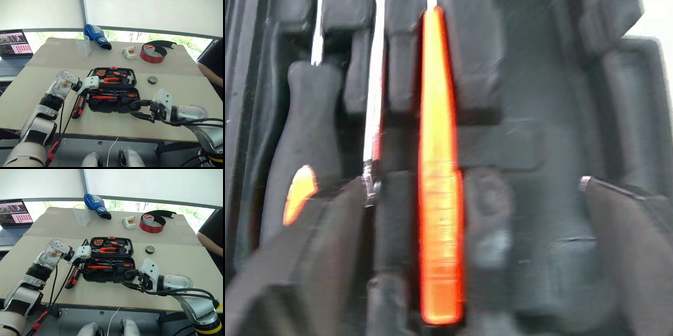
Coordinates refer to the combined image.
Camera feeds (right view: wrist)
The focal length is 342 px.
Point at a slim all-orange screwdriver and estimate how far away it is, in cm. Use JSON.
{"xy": [439, 187], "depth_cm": 10.4}
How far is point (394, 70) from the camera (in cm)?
12.0
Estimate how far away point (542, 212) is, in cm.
12.2
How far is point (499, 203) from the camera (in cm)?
10.7
